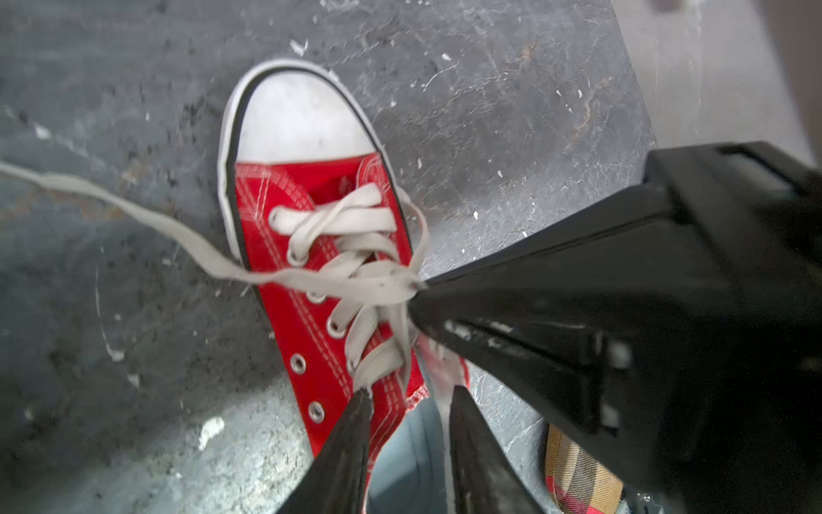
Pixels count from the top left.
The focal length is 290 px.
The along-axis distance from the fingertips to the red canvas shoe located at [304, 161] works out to 3.0 in.
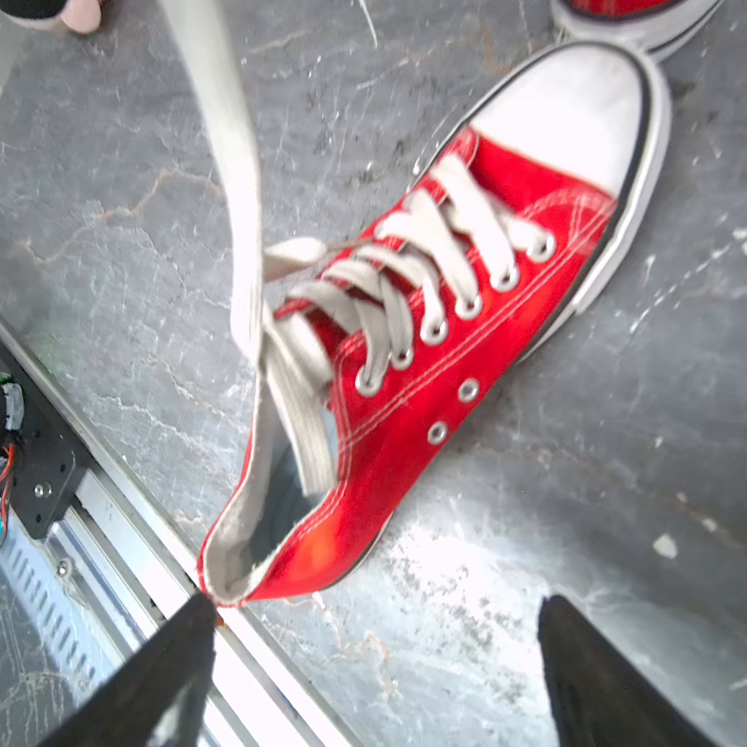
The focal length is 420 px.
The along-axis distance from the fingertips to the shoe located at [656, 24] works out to 5.6 in.
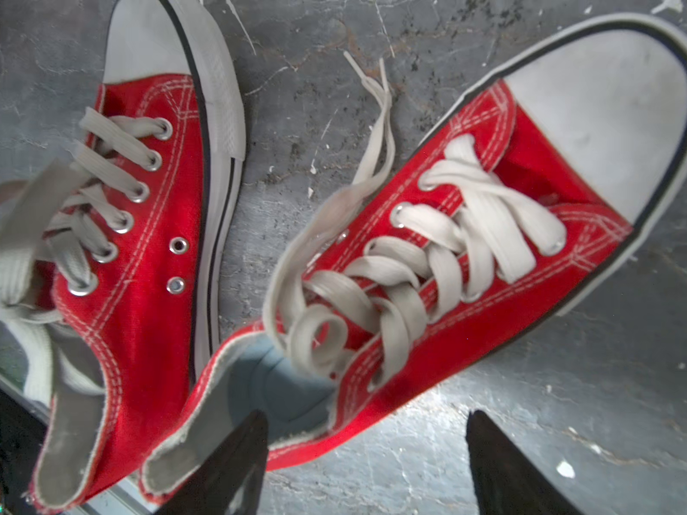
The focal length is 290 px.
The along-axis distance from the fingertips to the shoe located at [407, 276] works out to 1.2 in.
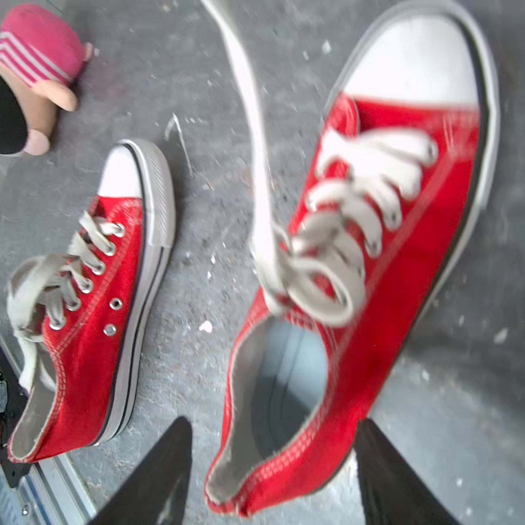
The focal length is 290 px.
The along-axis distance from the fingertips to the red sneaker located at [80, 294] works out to 5.0 in.
